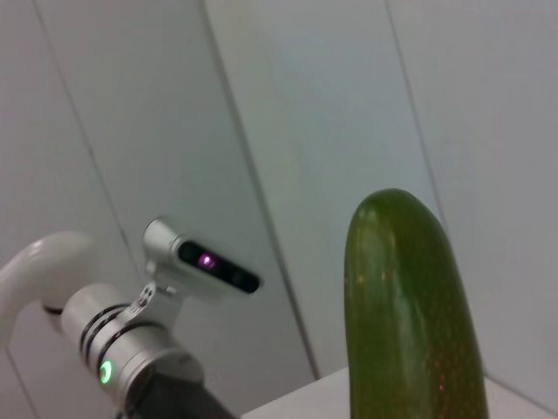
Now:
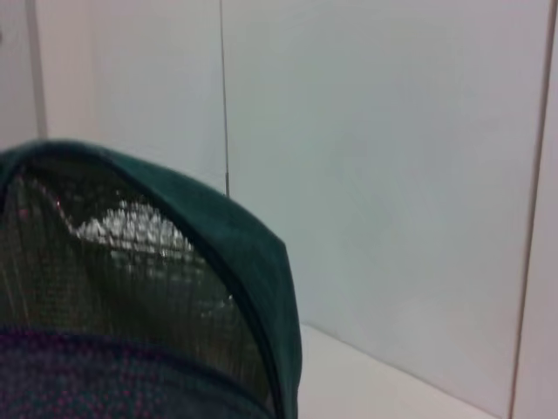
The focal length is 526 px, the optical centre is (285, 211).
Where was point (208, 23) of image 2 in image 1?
[418, 151]
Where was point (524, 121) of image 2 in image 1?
out of view
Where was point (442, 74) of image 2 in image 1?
out of view
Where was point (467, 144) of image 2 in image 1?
out of view
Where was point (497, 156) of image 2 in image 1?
out of view
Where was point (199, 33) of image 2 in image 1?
[409, 158]
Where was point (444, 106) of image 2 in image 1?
out of view
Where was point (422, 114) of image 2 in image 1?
out of view
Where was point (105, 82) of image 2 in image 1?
[323, 185]
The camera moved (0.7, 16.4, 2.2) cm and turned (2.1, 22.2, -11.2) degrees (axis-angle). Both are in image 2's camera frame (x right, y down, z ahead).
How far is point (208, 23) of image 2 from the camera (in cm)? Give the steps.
Same point in image 1: (418, 151)
Lens distortion: small
Corrected for the turn = (418, 151) rotated by (-2.1, -22.2, 11.2) degrees = (219, 178)
Disparity in y = 178 − 23 = 155 px
Pixels from centre = 178 − 211 = -33 px
Depth = (focal length × move down − pixels from centre × move ahead) ÷ disparity = (526 × 16.4 − (-33) × 2.2) ÷ 155 = (8626.4 − (-72.6)) ÷ 155 = 8699 ÷ 155 = 56.1 cm
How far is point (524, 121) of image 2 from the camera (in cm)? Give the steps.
Same point in image 1: out of view, so can't triangulate
Depth by eye ≈ 33.4 cm
